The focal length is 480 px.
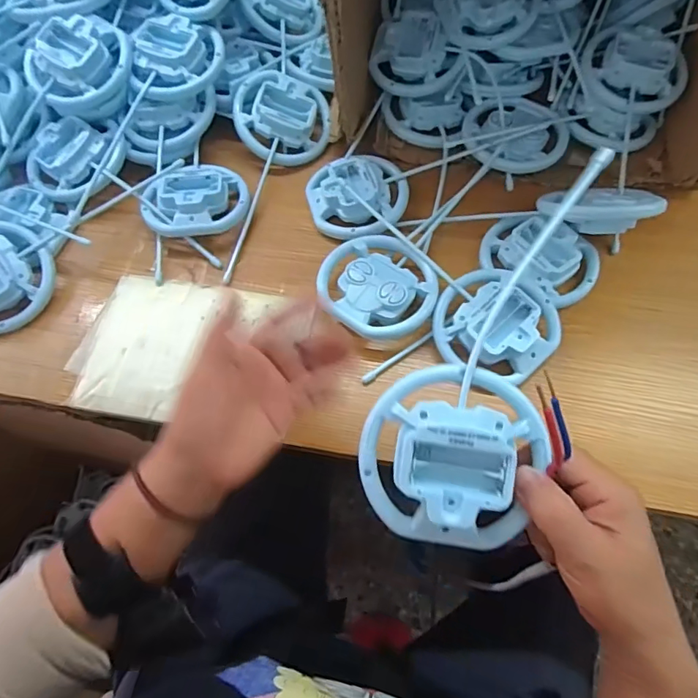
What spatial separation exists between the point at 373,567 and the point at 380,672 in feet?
2.338

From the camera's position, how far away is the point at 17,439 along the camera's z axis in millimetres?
825

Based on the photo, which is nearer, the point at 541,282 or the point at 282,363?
the point at 282,363

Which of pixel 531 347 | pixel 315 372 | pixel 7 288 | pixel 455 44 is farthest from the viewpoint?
pixel 455 44

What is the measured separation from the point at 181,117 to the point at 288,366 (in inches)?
12.79

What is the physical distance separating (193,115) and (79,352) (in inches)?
10.66

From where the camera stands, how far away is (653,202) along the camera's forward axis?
1.350 feet

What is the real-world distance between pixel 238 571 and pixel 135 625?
207 millimetres

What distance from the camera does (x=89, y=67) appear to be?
1.552 ft

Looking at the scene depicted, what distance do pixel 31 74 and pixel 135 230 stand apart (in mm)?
186

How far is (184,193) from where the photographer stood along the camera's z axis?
0.471 m

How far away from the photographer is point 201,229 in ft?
1.553

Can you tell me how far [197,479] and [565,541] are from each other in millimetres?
214

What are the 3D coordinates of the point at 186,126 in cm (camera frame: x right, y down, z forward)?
(-17.3, -23.7, 51.4)

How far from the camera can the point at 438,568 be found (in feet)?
3.317

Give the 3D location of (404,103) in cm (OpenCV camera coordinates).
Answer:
(6.0, -26.3, 51.6)

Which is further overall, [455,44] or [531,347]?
[455,44]

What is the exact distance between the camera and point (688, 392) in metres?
0.398

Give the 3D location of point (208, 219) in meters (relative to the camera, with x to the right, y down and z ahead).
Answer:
(-0.138, -0.126, 0.471)

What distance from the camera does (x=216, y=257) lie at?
0.478 metres

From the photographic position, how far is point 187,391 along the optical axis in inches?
11.52

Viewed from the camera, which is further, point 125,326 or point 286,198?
point 286,198

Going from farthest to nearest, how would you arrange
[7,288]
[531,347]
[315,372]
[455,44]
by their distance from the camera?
[455,44], [7,288], [531,347], [315,372]
